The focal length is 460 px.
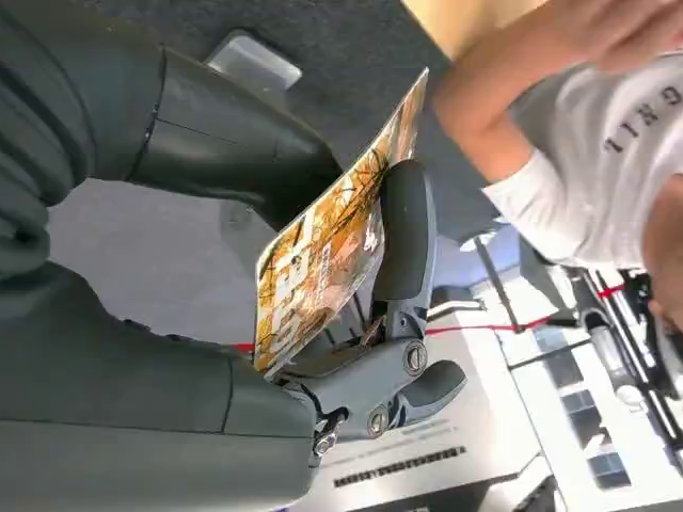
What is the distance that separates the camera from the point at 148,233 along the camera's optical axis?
2345mm

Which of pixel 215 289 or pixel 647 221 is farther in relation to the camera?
pixel 215 289

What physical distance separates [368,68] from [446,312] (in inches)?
158.59

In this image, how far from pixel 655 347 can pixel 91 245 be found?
245.8 centimetres

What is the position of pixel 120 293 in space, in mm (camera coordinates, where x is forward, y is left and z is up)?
(2959, 1381, -238)

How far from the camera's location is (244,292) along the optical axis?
142.58 inches

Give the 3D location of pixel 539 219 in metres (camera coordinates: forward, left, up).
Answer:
(0.707, -0.311, 0.058)

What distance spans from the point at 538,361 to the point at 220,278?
3899mm

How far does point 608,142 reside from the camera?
724 mm

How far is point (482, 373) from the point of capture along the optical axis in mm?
5031

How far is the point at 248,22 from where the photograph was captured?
4.436 ft

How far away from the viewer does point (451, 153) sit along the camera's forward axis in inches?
96.65

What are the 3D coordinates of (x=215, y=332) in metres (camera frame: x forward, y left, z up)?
(4.375, 1.173, -0.714)

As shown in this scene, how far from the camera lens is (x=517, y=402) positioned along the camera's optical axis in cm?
523.0

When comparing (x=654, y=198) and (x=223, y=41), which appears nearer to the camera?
(x=654, y=198)

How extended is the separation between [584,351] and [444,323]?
1625 mm

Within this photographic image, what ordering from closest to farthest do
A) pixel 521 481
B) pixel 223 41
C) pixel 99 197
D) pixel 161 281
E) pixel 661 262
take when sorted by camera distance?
pixel 661 262, pixel 223 41, pixel 99 197, pixel 161 281, pixel 521 481

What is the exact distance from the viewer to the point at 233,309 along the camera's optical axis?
390.1cm

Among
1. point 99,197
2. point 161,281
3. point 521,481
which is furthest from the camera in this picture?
point 521,481

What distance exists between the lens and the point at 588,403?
16.427 ft

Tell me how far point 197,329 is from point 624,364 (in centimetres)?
342.3

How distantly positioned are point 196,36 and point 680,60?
1201 millimetres

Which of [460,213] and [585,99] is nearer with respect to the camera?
[585,99]
